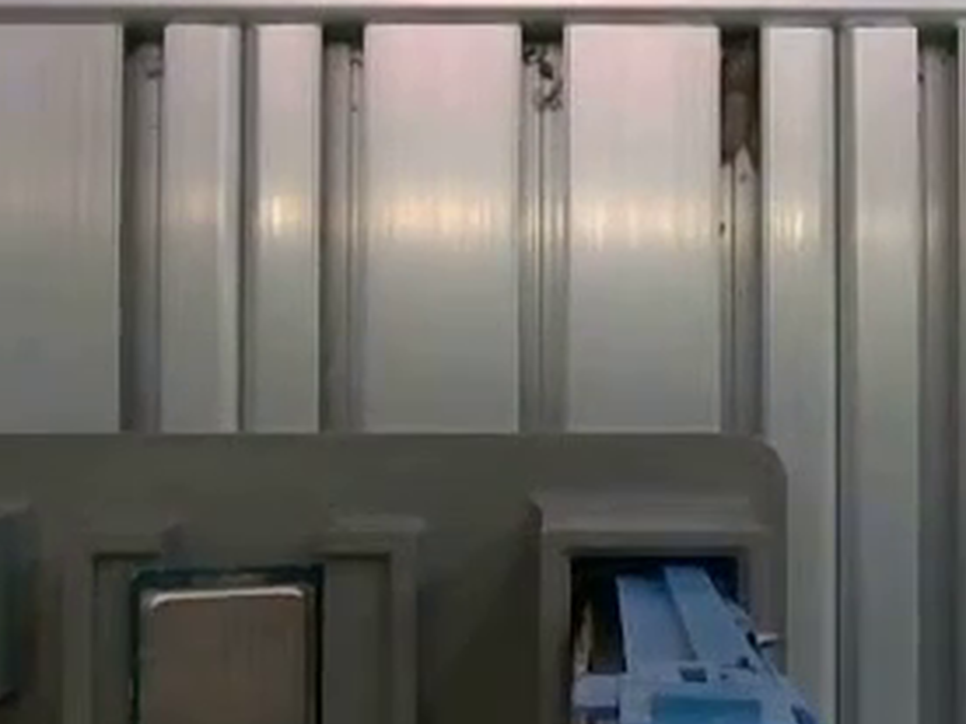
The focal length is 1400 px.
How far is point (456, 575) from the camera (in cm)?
26.5
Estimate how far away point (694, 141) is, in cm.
28.0
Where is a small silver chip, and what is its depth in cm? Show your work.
Pixel: (225, 652)
Endpoints: (138, 669), (313, 669)
Apparent size = 313 - 138 = 175 px
Physical size ~ 3.2 cm
Depth = focal length * physical size / apparent size = 1400 * 3.2 / 175 = 25.6 cm
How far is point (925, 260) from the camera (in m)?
0.282
